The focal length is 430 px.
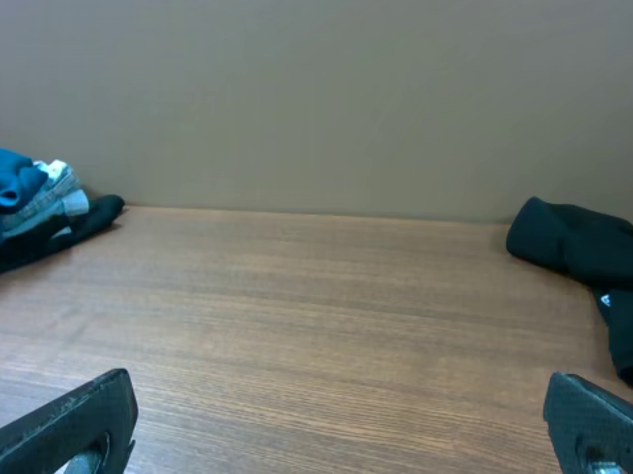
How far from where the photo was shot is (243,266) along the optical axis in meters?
0.533

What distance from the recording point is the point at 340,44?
0.537 meters

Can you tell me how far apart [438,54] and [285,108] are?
0.216m

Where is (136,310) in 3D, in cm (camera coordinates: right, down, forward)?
(-19.0, 7.8, 46.9)

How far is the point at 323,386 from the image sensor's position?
0.345 meters

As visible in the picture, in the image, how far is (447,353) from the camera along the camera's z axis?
363 mm

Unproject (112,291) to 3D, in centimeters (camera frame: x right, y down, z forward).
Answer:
(-23.2, 6.3, 50.8)

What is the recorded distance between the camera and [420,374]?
34.6 centimetres

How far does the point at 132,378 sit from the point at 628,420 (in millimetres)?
383

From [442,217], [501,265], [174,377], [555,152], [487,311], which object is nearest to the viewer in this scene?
[174,377]

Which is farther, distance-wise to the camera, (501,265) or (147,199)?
(147,199)

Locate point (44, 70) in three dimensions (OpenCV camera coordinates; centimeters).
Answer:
(-41.4, -25.5, 68.2)

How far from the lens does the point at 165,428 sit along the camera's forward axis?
12.68 inches

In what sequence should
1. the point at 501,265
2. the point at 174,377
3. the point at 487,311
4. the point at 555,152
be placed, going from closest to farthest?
the point at 174,377, the point at 487,311, the point at 501,265, the point at 555,152

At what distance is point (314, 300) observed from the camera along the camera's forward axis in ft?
1.492

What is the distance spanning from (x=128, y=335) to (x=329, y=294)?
0.662ft

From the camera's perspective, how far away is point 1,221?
1.831 ft

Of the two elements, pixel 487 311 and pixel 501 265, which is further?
pixel 501 265

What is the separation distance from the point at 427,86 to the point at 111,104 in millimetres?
477

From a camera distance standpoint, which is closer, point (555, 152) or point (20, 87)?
point (555, 152)

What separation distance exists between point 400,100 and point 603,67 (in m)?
0.238

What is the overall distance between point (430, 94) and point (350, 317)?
30.7 cm

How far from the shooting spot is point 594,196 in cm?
53.6
